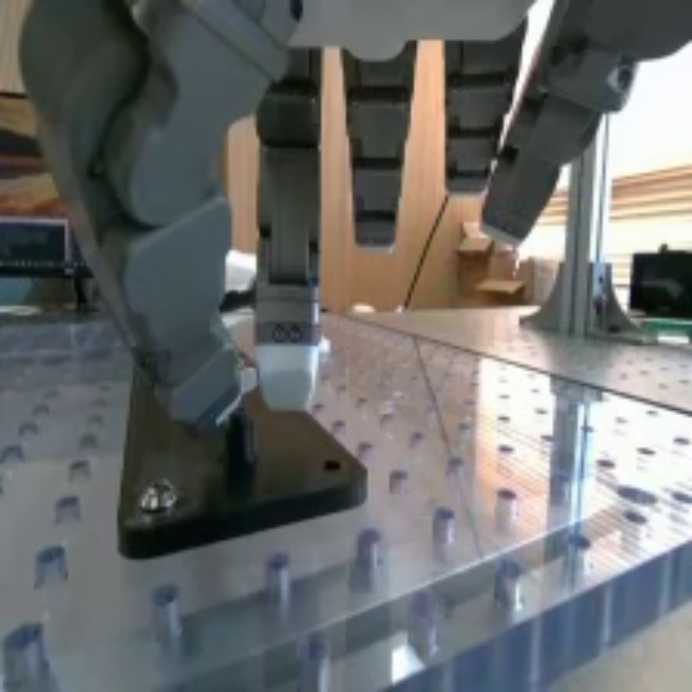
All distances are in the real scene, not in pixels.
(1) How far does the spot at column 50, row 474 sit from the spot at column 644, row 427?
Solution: A string stretched from the spot at column 644, row 427 to the spot at column 50, row 474 would measure 9 inches.
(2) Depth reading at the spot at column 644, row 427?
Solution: The camera is separated from the spot at column 644, row 427 by 8 inches.
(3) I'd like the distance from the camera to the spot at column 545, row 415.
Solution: The camera sees the spot at column 545, row 415 at a depth of 8 inches.
